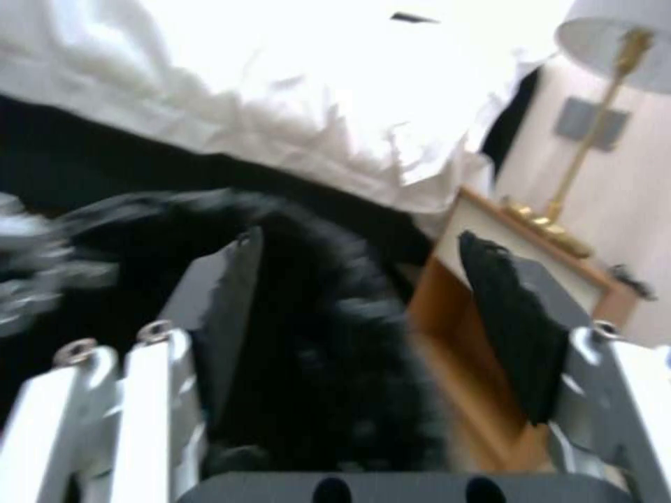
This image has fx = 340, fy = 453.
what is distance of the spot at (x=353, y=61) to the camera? ~70.7cm
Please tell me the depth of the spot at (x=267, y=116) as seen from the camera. ~59.2cm
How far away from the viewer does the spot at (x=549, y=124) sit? ~110.2cm
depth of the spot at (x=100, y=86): ~44.6cm
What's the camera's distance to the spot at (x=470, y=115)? ~106.2cm
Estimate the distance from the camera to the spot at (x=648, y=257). ~90.6cm
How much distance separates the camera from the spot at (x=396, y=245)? ~102.7cm
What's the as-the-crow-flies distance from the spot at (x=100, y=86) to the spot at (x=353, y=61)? ~45.7cm
